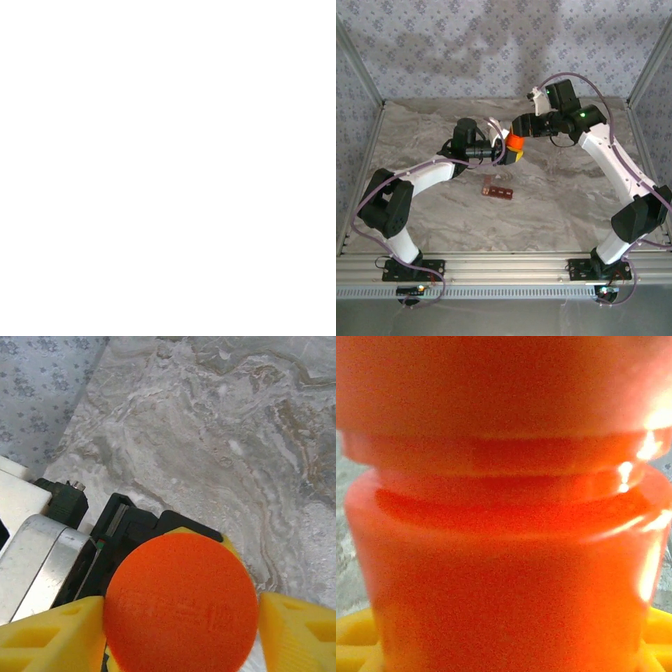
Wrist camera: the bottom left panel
sideways alignment to the cap near (x=179, y=574): 0.1 centimeters to the left
